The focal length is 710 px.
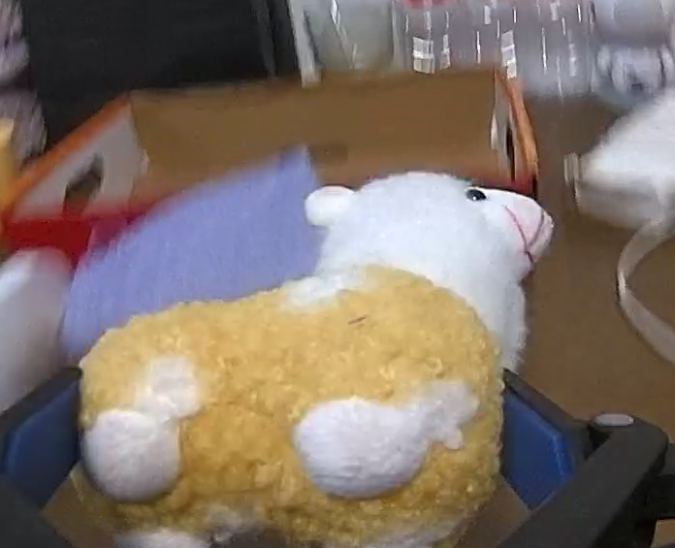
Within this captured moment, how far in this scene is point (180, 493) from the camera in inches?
4.67

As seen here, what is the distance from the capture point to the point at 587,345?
0.349m

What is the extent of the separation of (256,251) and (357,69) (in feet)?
1.289

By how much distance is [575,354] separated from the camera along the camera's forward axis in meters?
0.345

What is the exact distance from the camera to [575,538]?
69mm

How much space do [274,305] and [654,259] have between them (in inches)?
13.42

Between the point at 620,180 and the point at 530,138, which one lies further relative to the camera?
the point at 620,180

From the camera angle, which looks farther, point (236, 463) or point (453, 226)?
point (453, 226)

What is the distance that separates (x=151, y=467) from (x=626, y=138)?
449 mm

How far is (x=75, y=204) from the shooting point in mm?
517

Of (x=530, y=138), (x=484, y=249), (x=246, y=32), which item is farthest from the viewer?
(x=246, y=32)

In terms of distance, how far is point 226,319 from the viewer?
0.130 metres

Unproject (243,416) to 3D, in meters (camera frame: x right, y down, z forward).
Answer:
(-0.015, 0.024, 0.118)

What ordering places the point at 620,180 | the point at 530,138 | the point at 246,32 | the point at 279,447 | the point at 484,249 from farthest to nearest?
the point at 246,32 → the point at 620,180 → the point at 530,138 → the point at 484,249 → the point at 279,447

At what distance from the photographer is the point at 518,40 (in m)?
0.650

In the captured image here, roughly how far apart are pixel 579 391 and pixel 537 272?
4.29 inches

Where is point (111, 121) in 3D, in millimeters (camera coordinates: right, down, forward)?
(-190, -127, 579)

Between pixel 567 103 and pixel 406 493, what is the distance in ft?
2.048

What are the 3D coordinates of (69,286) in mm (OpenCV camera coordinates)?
(-134, 8, 346)

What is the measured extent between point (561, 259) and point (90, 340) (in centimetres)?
27.2

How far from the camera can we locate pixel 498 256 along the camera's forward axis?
0.508ft

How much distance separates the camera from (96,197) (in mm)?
547

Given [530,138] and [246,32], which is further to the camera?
[246,32]
